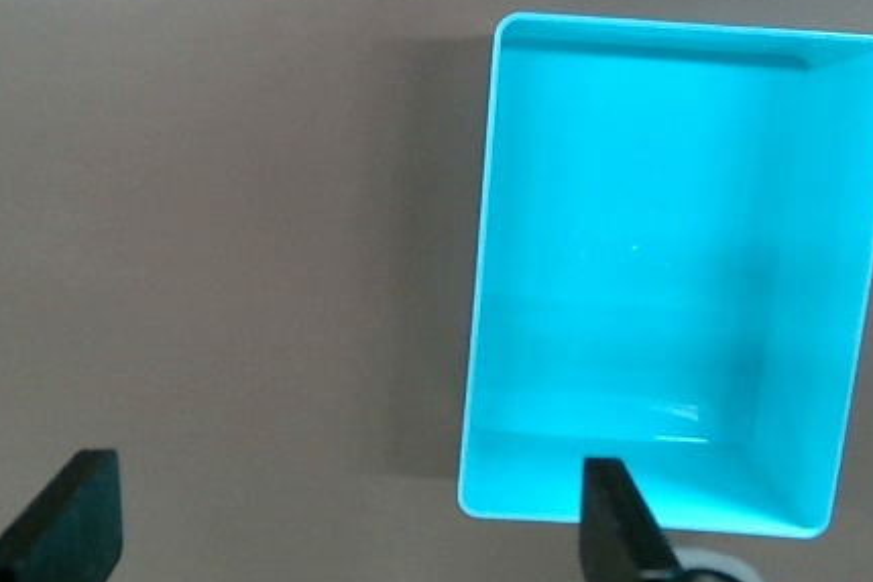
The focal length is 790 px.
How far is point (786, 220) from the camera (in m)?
0.568
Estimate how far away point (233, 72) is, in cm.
56.1
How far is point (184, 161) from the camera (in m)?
0.572
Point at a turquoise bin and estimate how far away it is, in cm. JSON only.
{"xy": [686, 180], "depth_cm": 56.7}
